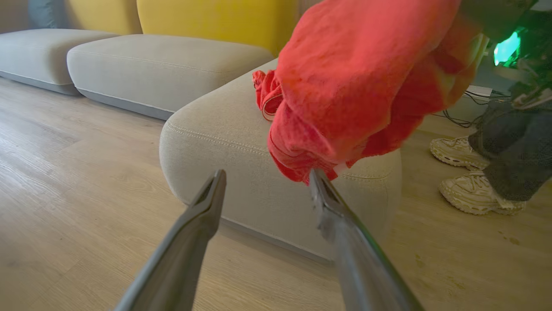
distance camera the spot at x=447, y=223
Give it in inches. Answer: 27.3 in
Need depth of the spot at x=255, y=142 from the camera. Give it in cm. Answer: 42.7 cm
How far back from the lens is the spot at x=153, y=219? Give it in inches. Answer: 26.2 in
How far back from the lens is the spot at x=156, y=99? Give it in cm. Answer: 100.8 cm
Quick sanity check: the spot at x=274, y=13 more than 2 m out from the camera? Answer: No
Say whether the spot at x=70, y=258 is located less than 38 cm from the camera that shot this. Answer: No
